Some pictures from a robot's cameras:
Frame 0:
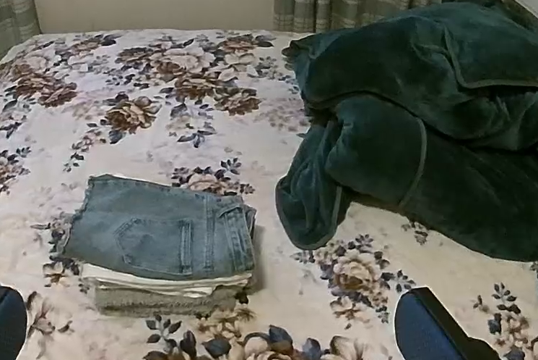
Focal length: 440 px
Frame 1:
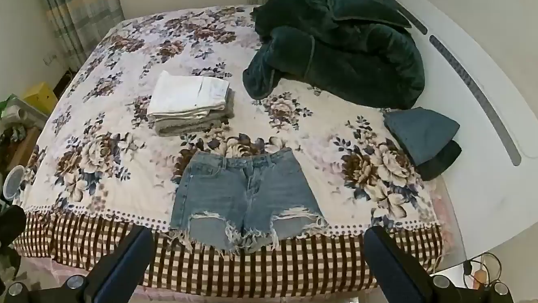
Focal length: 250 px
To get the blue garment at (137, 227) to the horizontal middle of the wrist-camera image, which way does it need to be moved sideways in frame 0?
right

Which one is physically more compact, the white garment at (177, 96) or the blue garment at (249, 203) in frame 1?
the white garment

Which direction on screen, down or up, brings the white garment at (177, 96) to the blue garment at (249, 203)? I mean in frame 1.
down

